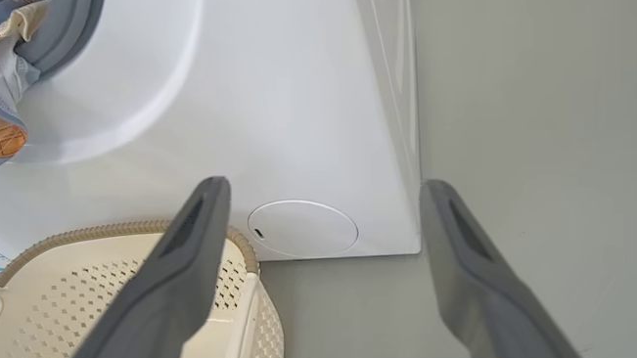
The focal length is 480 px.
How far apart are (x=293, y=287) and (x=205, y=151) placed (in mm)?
182

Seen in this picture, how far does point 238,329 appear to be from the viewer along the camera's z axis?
0.34 metres

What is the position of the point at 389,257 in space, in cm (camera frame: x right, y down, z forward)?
(6.9, 7.5, 47.9)

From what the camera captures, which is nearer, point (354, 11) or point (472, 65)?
point (354, 11)

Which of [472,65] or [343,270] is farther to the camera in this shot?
[472,65]

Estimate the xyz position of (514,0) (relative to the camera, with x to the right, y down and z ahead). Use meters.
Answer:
(0.287, -0.260, 0.680)

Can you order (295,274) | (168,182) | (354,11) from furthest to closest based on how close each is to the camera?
(295,274)
(168,182)
(354,11)

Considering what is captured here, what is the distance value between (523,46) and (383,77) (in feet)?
1.24

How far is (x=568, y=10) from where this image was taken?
63.2 centimetres

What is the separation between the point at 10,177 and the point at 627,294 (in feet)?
1.75

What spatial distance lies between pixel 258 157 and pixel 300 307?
0.562ft

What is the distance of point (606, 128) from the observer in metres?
0.49

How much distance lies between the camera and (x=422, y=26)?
705mm

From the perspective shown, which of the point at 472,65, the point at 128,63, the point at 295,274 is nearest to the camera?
the point at 128,63

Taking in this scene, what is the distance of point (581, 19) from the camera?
24.08 inches

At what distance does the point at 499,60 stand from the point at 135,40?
46.6 centimetres

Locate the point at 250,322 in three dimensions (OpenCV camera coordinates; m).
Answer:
(-0.048, 0.101, 0.358)

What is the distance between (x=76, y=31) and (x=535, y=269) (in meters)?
0.41

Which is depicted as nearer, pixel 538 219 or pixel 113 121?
pixel 113 121

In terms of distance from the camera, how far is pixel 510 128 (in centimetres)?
53.4

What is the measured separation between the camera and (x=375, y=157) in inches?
14.28

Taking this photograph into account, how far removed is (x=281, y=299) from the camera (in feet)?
1.60

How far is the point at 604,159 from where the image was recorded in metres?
0.47
